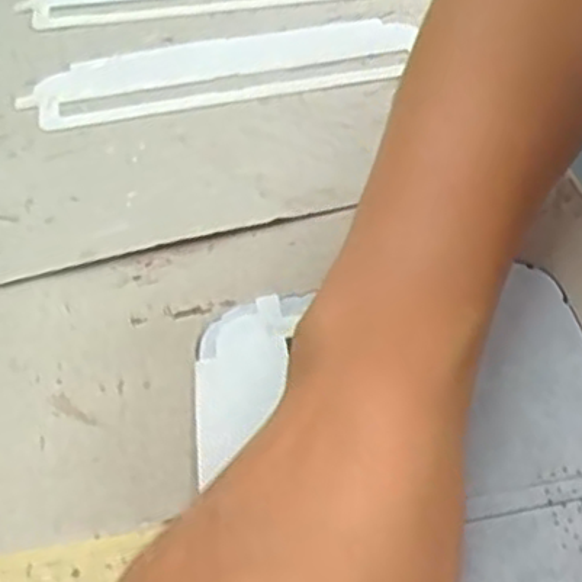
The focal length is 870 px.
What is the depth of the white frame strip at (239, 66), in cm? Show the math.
Opposite edges: (16, 104), (414, 40)
Real span ≈ 18.8 cm
Span in the image = √((414 − 16)² + (104 − 40)²) = 403 px
Depth = focal length × real span ÷ span in the image = 870 × 18.8 ÷ 403 = 40.6 cm
